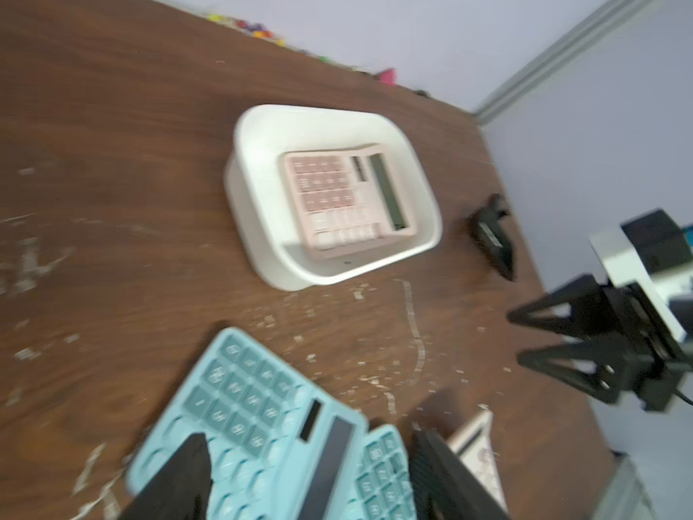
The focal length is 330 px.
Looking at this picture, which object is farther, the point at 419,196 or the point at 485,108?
the point at 485,108

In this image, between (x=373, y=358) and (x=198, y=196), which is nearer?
(x=198, y=196)

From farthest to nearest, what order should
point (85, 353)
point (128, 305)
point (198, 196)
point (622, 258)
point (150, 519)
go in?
1. point (198, 196)
2. point (622, 258)
3. point (128, 305)
4. point (85, 353)
5. point (150, 519)

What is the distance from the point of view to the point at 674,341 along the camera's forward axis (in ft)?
0.844

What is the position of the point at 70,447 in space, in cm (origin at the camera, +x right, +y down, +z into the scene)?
(-17.1, 10.9, 18.3)

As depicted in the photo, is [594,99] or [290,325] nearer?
[290,325]

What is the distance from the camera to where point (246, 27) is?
0.423 meters

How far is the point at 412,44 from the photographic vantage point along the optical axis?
0.568m

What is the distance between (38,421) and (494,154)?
35.08 inches

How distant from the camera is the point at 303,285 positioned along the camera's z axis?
0.948ft

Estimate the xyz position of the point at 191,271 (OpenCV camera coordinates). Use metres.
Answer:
(-0.132, 0.009, 0.265)

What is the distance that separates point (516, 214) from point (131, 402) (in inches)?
31.69

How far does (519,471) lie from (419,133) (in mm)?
503

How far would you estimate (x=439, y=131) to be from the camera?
2.144 ft

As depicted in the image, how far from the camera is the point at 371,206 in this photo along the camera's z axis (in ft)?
1.293

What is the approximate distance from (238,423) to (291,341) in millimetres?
88

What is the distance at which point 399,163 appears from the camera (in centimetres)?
41.9

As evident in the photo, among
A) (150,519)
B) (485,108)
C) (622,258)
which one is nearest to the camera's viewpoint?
(150,519)

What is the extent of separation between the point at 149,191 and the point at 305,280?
152 millimetres

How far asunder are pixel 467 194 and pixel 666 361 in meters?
0.419

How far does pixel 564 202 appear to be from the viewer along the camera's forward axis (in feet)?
2.390

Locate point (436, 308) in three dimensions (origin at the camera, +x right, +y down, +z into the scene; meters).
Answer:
(0.119, 0.063, 0.467)

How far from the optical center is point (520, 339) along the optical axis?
0.588 m
